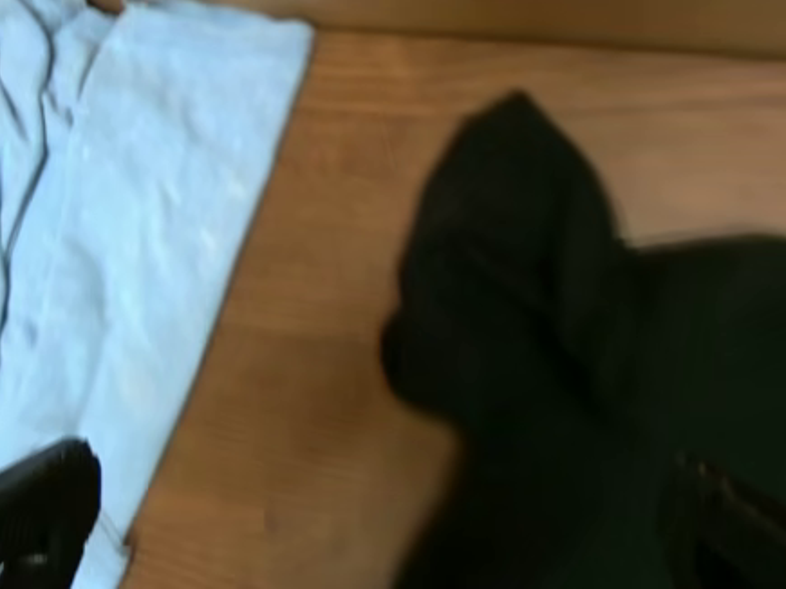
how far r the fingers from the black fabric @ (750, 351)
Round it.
0.22 m
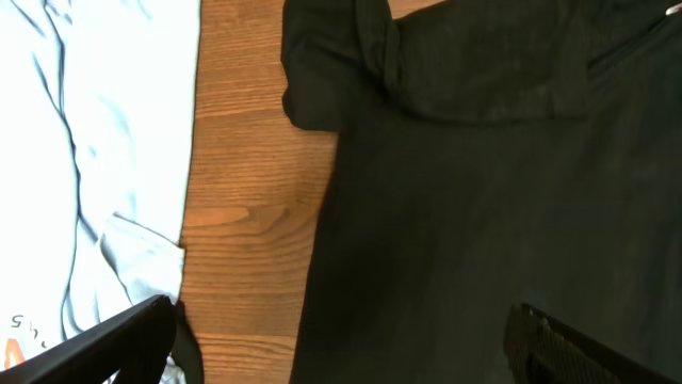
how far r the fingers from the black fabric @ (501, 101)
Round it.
0.26 m
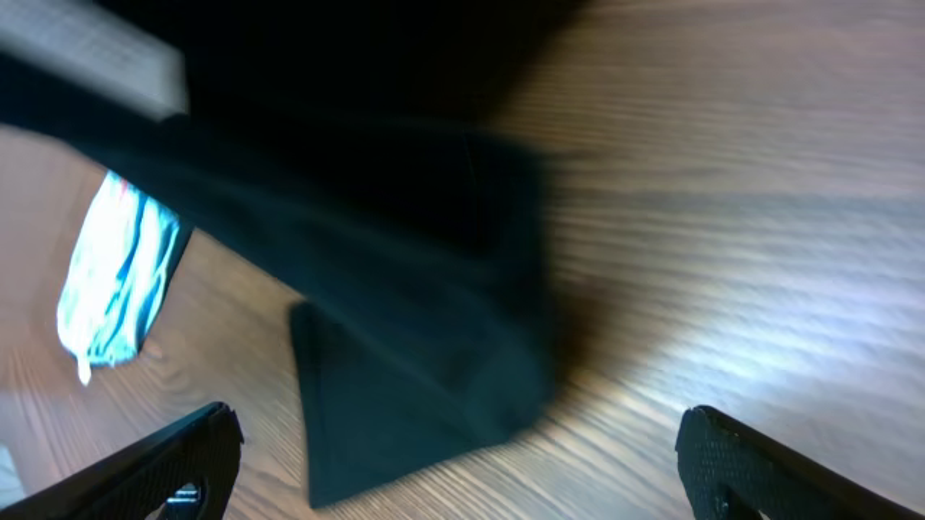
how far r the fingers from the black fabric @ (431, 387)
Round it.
0.20 m
